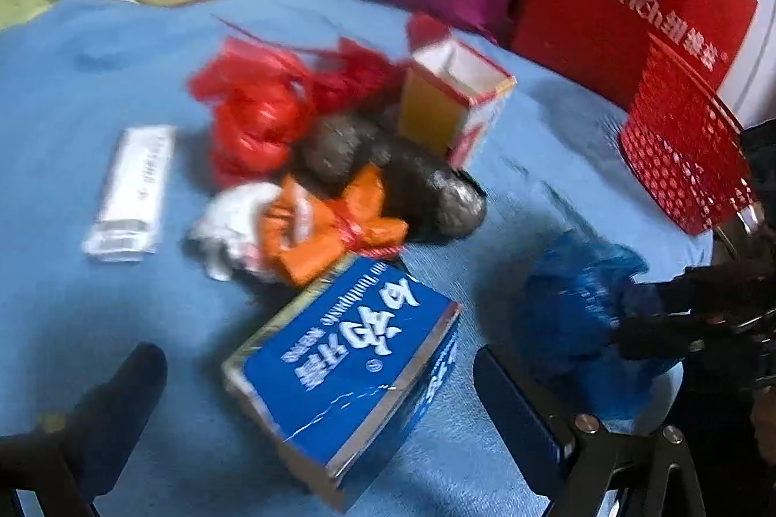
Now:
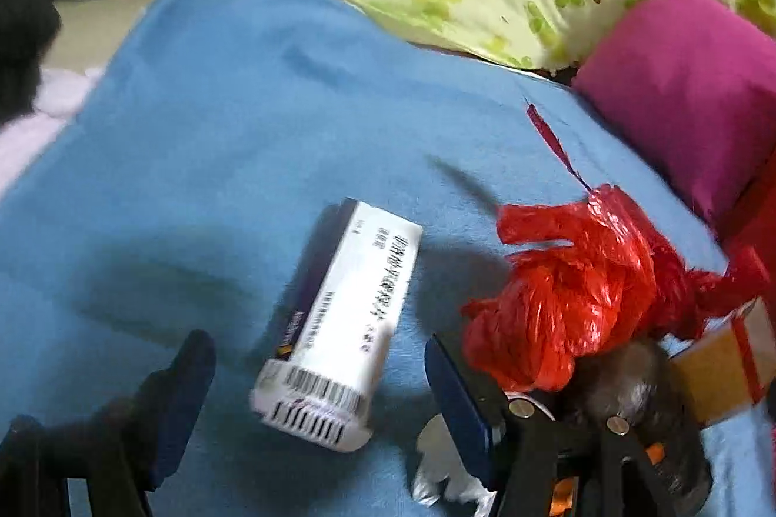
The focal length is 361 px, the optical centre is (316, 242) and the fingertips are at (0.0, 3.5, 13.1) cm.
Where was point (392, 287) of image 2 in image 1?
[155, 164]
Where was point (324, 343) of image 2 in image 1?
[117, 206]
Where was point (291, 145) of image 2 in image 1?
[90, 121]
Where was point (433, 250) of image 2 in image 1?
[192, 136]
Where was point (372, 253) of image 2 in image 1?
[140, 151]
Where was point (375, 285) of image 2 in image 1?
[144, 166]
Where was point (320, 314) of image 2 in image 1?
[113, 194]
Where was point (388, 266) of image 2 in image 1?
[152, 154]
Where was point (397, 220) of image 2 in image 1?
[158, 128]
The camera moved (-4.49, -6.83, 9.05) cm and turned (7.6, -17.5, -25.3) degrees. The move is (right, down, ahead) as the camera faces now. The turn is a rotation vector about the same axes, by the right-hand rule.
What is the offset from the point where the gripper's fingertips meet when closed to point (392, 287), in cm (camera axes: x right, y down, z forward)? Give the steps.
Same point in image 1: (155, 164)
Lens distortion: too large to triangulate
Estimated depth ~ 15.6 cm
Right of the camera = (x - centre x) * depth / focal length = (392 - 316) * 15.6 / 361 = 3.3 cm
Down from the camera = (y - centre y) * depth / focal length = (287 - 242) * 15.6 / 361 = 1.9 cm
From the fingertips = (right, down, depth) - fingertips = (3.3, 1.9, 15.6) - (0.0, 3.5, 13.1) = (3.3, -1.6, 2.5) cm
If I closed now, would that point be between the fingertips? no
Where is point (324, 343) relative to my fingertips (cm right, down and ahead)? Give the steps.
Same point in image 1: (117, 206)
Lens distortion: too large to triangulate
Estimated depth ~ 13.3 cm
Right of the camera = (x - centre x) * depth / focal length = (324 - 316) * 13.3 / 361 = 0.3 cm
Down from the camera = (y - centre y) * depth / focal length = (343 - 242) * 13.3 / 361 = 3.7 cm
From the fingertips = (right, down, depth) - fingertips = (0.3, 3.7, 13.3) - (0.0, 3.5, 13.1) = (0.3, 0.2, 0.2) cm
If I closed now, would that point be between the fingertips? yes
